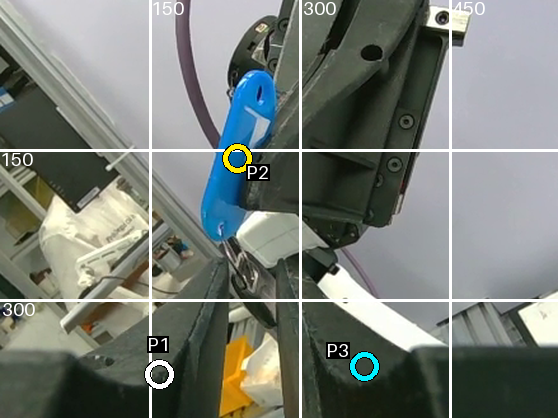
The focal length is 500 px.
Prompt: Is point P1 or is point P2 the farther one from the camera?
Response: point P2

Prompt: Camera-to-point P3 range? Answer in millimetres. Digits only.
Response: 72

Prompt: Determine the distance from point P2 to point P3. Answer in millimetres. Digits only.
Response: 84

